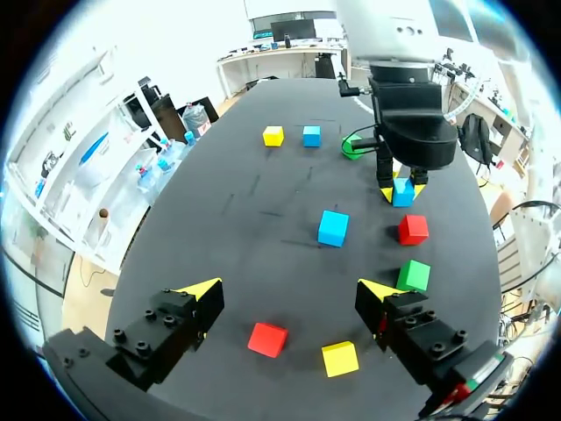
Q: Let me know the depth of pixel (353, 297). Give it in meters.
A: I'd estimate 0.186 m.
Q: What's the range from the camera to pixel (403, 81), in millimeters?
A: Its depth is about 107 mm.
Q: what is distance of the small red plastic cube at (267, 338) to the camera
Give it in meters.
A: About 0.147 m from the camera.
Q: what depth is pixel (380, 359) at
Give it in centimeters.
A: The depth is 13.9 cm.
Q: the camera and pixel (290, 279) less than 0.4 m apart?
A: Yes.
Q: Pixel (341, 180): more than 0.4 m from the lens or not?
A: No.
